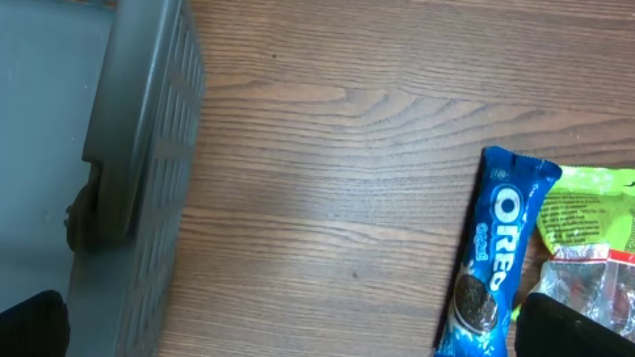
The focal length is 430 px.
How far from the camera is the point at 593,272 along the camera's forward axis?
1.230ft

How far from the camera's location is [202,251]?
38.1cm

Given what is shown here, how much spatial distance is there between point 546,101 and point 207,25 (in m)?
0.324

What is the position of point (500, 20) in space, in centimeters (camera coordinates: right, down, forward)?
(17.2, -14.9, 40.9)

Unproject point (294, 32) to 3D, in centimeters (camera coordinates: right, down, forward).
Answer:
(-2.2, -13.5, 38.8)

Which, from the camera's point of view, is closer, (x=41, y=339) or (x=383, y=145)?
(x=41, y=339)

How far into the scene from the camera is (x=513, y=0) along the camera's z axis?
16.14 inches

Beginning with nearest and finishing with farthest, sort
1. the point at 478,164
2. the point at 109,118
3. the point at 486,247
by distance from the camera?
the point at 109,118
the point at 486,247
the point at 478,164

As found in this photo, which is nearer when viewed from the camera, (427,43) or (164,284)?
(164,284)

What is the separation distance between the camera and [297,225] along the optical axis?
15.34 inches

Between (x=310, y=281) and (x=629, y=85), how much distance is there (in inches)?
13.97

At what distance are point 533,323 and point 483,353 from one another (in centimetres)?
32.5

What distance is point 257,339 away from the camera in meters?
0.387

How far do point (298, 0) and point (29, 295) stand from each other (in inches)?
14.23

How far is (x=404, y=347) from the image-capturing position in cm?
40.1

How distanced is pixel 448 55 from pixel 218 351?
13.53 inches

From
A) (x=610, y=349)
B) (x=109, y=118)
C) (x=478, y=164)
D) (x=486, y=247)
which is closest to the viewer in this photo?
(x=610, y=349)

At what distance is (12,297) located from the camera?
14.21 inches

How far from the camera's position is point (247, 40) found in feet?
1.259

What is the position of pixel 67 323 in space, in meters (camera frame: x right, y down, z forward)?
(-0.057, 0.033, 0.094)

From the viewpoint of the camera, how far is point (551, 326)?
0.082 meters

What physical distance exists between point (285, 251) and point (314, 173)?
0.075 m

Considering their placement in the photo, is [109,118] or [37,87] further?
[37,87]
